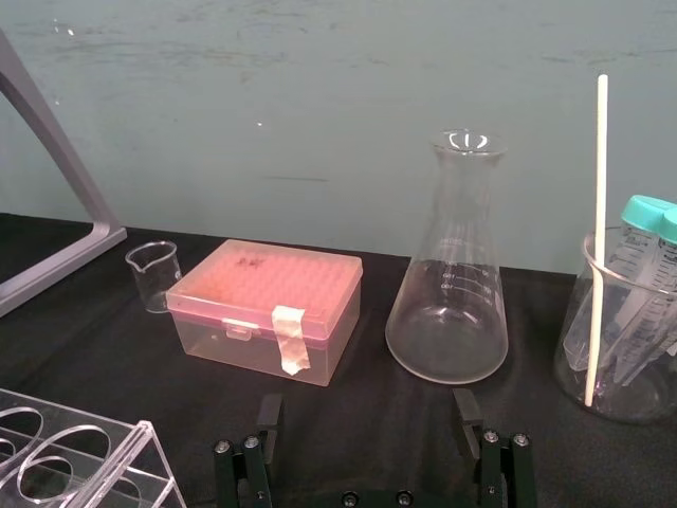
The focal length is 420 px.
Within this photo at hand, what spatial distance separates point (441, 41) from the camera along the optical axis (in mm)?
536

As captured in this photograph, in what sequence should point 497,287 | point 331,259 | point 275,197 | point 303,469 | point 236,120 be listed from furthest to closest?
point 275,197, point 236,120, point 331,259, point 497,287, point 303,469

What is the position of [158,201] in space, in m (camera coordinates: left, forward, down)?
(0.356, 0.800, -0.114)

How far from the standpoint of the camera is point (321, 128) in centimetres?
64.0

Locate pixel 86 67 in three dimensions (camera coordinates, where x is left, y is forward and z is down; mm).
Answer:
(430, 691, -324)

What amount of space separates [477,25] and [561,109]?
15.2cm

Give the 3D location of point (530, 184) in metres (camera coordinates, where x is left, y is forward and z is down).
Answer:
(-0.270, 0.596, -0.109)

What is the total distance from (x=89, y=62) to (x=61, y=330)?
55.8 centimetres

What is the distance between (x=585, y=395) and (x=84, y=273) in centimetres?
43.4

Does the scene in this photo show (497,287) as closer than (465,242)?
No

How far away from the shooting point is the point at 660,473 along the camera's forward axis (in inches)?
8.55

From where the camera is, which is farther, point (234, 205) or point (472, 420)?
point (234, 205)

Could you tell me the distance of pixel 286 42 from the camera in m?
0.59

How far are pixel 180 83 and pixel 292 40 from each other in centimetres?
20.5

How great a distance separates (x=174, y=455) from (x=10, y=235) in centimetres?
40.5

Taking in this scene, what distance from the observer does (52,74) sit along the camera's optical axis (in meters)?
0.71

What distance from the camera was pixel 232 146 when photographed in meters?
0.70

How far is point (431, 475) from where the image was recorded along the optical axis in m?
0.22

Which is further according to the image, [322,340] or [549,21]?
[549,21]

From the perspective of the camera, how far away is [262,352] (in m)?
0.27

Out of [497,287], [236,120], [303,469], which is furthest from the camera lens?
[236,120]

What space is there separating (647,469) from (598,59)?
1.562ft

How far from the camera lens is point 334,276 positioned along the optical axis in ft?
0.97
